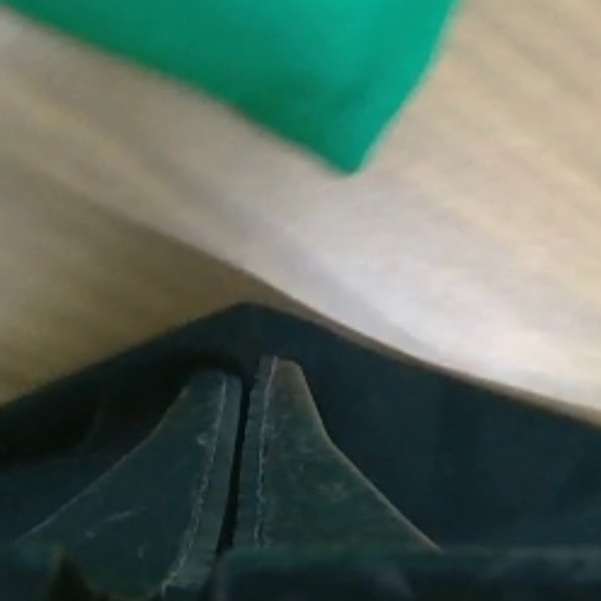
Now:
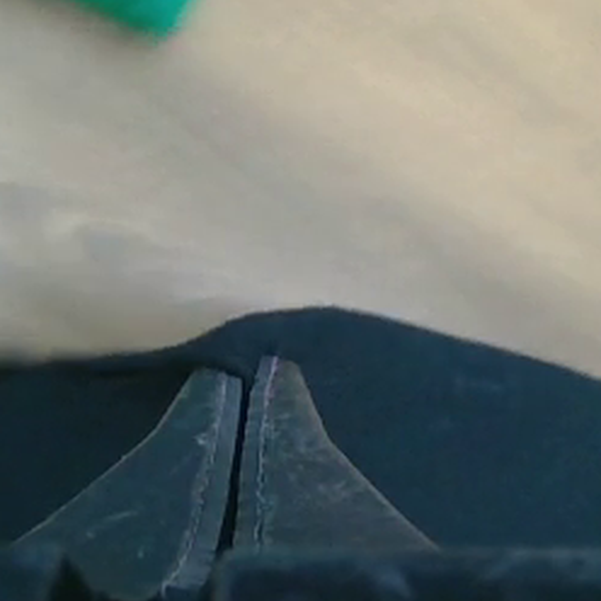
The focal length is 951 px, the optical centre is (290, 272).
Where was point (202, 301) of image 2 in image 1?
hidden
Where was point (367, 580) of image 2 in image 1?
on the gripper
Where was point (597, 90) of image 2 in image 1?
out of view
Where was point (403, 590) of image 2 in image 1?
on the gripper
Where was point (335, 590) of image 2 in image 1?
on the gripper
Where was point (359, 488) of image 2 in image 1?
on the gripper
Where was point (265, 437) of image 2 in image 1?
on the gripper
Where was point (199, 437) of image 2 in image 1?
on the gripper
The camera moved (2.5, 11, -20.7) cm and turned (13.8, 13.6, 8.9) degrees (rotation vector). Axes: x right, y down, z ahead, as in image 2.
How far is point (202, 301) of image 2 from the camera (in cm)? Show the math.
In image 1: hidden, so can't triangulate
Estimated depth ≈ 40.7 cm
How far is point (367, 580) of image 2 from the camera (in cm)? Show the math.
In image 1: it moves with the camera, so can't triangulate
Estimated depth ≈ 3.4 cm
